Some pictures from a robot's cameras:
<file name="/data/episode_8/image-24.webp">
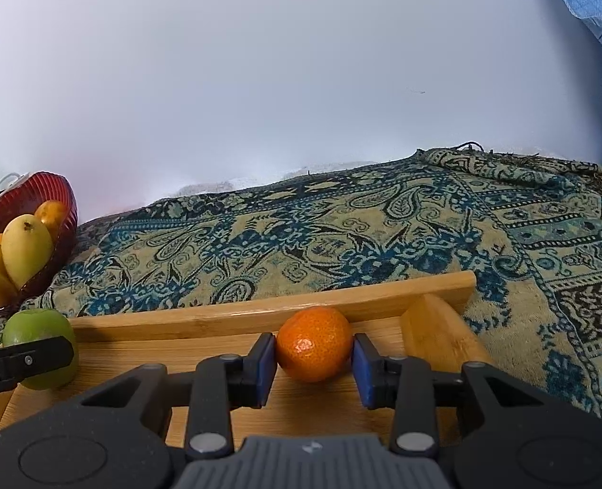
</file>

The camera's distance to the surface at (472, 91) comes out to 40.8cm.
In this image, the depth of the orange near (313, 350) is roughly 13.1cm.
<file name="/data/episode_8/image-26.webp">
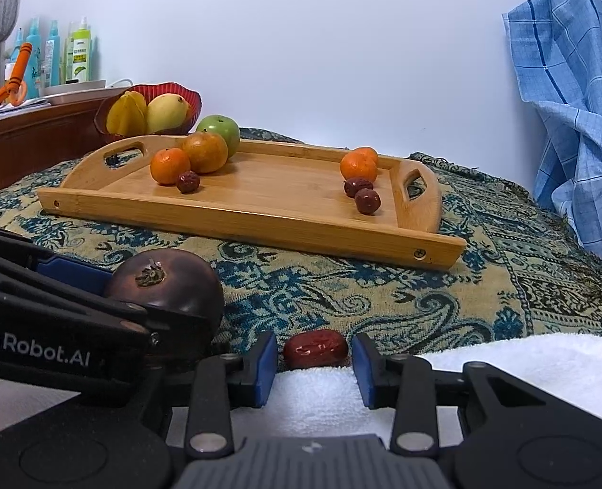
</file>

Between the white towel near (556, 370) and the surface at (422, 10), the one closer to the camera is the white towel near (556, 370).
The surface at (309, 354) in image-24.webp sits 13.1cm from the camera.
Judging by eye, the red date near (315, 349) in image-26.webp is 14.2cm from the camera.
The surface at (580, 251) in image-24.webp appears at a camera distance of 20.3cm.
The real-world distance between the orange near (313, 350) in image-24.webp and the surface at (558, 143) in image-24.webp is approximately 52.3cm.
